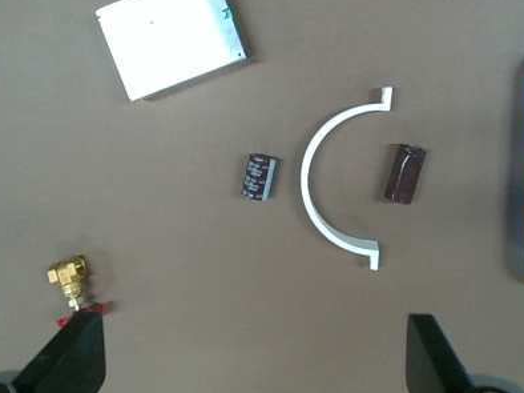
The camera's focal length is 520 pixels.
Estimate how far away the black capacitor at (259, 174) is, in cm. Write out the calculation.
Actual size ≈ 4.9 cm
Endpoints: (254, 199), (264, 155)
Apparent size = √((264 - 254)² + (199 - 155)²) = 45 px
Depth = focal length · actual size / apparent size = 520 · 4.9 / 45 = 56.6 cm
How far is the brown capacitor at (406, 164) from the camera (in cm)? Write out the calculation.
Actual size ≈ 6.3 cm
Endpoints: (396, 201), (413, 145)
Apparent size = √((413 - 396)² + (201 - 145)²) = 59 px
Depth = focal length · actual size / apparent size = 520 · 6.3 / 59 = 55.5 cm
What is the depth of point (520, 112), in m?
0.565
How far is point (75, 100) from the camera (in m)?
0.578
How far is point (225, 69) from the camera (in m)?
0.569
